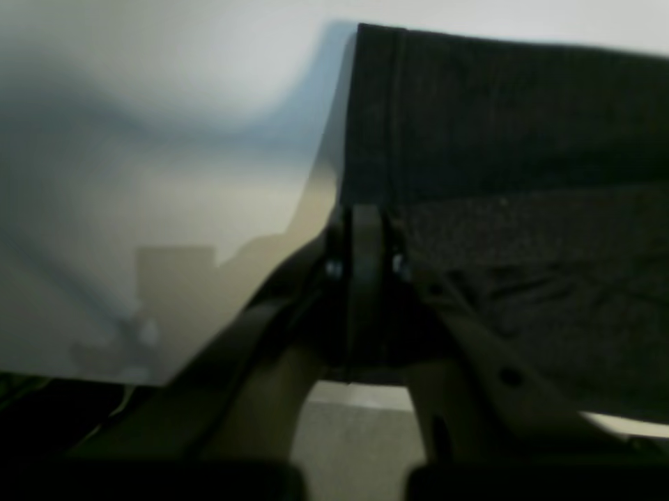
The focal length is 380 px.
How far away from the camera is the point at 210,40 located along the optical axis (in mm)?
219

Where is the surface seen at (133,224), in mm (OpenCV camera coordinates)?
(-125, -16, 245)

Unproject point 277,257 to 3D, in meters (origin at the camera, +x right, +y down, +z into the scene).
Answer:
(-0.034, 0.004, 0.236)

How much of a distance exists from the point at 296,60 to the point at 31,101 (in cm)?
16.2

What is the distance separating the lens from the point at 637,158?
0.666 ft

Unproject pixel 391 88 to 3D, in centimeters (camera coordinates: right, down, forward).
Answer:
(3.1, -8.8, 20.4)

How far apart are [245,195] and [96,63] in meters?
0.114

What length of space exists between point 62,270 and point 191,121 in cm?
13.1

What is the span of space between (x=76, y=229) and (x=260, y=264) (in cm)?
12.0

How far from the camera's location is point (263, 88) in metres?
0.220

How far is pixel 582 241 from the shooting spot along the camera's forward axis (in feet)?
0.664

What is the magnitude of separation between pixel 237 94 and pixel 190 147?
42 mm

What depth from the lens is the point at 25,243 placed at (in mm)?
256

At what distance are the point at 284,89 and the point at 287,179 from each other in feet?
0.166

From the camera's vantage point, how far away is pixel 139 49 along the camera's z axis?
0.736ft

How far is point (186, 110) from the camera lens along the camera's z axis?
228mm

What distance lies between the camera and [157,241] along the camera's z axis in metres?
0.245

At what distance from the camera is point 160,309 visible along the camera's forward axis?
0.834 feet
